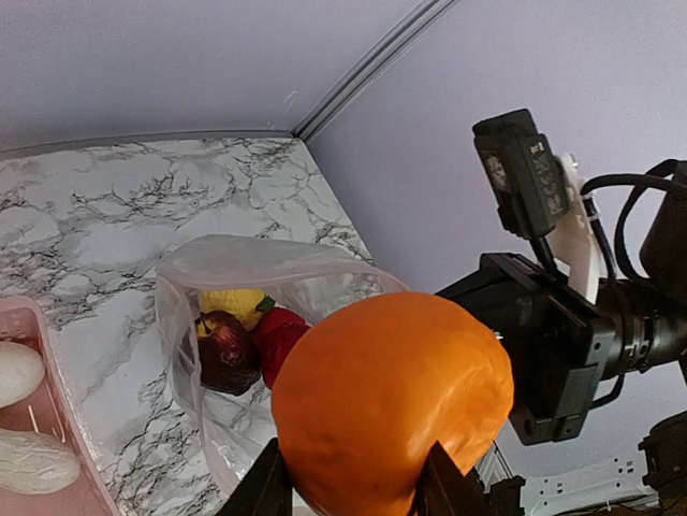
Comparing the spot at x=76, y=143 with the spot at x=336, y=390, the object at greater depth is the spot at x=76, y=143.
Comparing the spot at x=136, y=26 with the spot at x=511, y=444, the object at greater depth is the spot at x=511, y=444.
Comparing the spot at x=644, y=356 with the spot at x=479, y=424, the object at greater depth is the spot at x=644, y=356.
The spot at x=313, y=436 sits 76 mm from the camera.
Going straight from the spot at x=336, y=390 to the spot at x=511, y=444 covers 758 mm.
